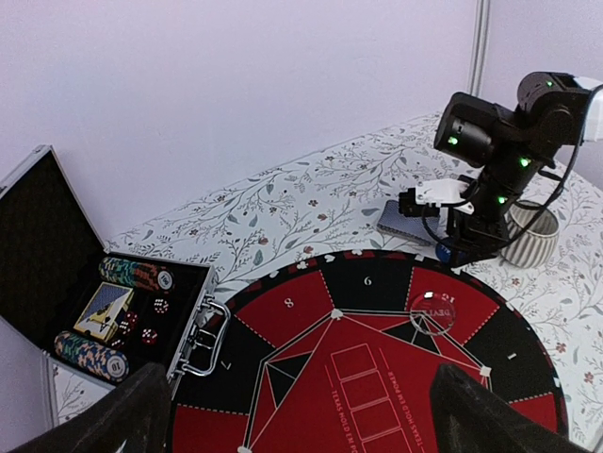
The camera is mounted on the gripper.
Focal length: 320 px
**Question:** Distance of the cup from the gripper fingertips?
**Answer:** My estimate: 17.3 in.

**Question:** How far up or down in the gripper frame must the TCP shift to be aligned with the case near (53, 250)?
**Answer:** It's 4.0 in down in the gripper's frame.

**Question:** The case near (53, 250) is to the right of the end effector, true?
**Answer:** No

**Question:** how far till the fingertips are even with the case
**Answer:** Around 9.6 in forward.

